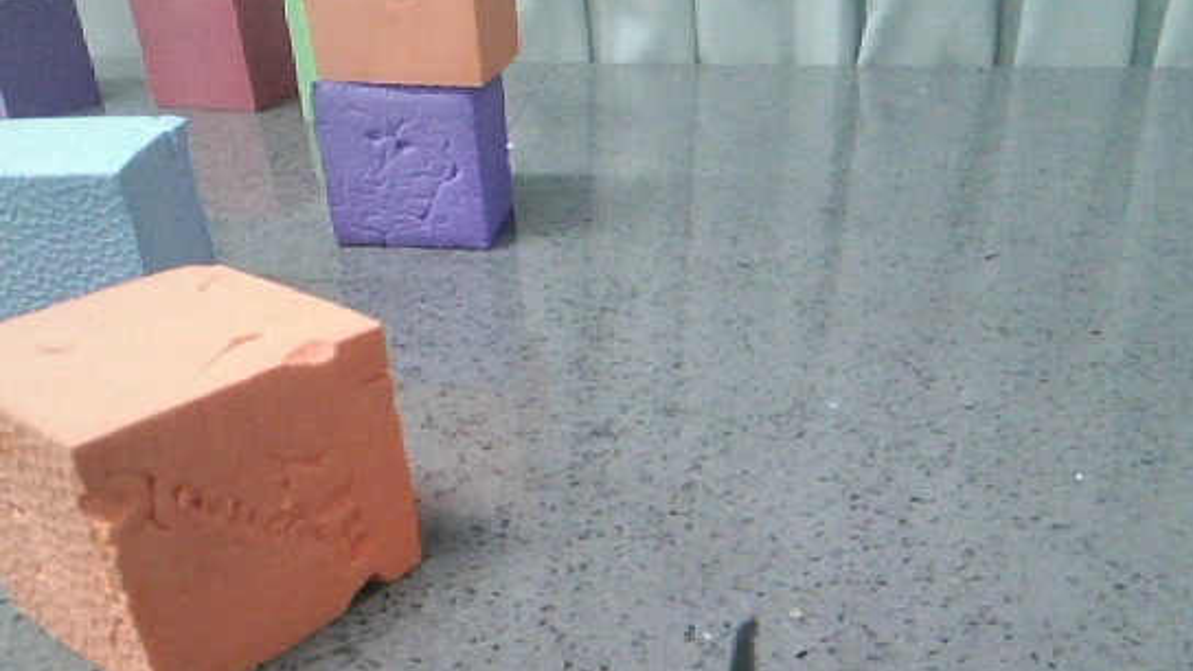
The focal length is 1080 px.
Q1. Grasp planning: width of the bottom block at (x=411, y=156)? Answer in a sentence.
A1. To grasp the bottom block at (x=411, y=156), the gripper must open about 6.8 centimetres.

Q2. What is the depth value of the top block at (x=382, y=38)? Answer in a sentence.
A2. From the viewpoint of this photo, the top block at (x=382, y=38) is 37.5 centimetres away.

